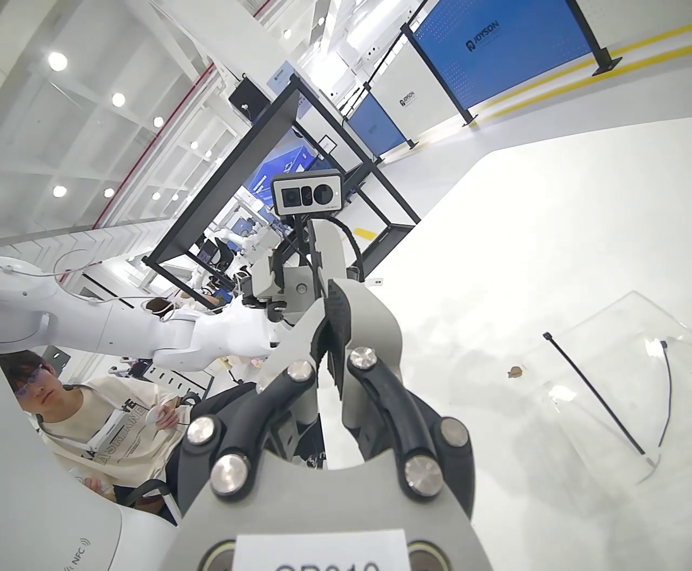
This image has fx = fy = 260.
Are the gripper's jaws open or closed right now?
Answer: Closed, or very nearly so
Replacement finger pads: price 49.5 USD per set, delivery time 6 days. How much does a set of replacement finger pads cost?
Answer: A set of replacement finger pads costs 49.5 USD.
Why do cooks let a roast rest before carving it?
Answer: Resting helps the meat hold on to its juices when it is cut.
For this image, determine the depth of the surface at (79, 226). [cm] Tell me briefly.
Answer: Roughly 396.8 cm from the viewpoint.
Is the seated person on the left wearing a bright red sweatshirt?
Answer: No, it's cream-coloured.
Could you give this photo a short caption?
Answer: Robot gripper over a white table
